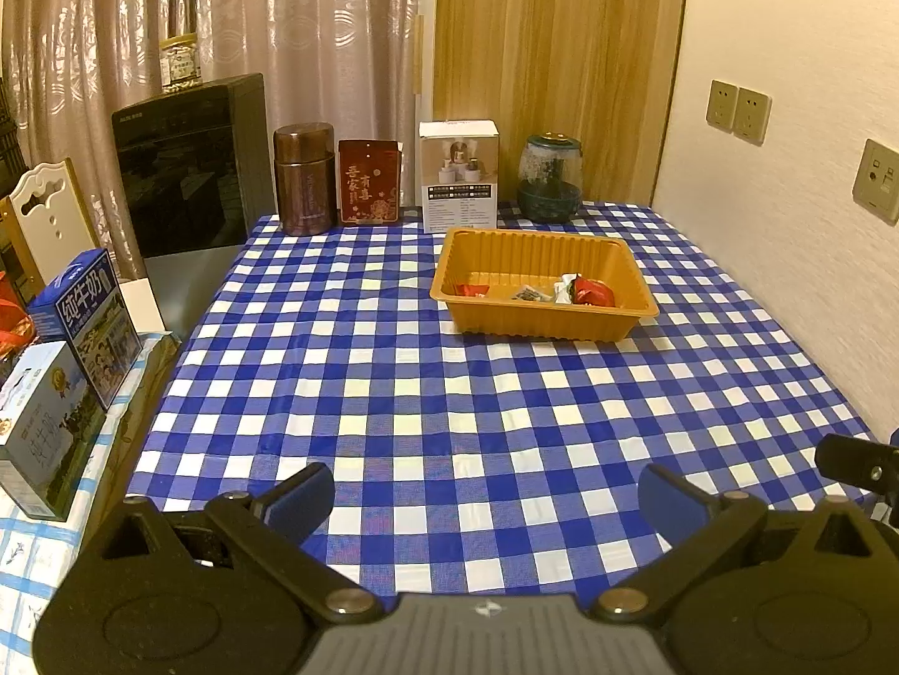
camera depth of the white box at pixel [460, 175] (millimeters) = 748
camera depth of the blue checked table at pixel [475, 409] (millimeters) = 475
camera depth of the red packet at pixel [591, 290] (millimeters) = 616
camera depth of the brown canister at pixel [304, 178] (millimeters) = 715
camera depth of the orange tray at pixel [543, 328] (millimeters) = 561
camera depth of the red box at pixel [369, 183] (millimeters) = 762
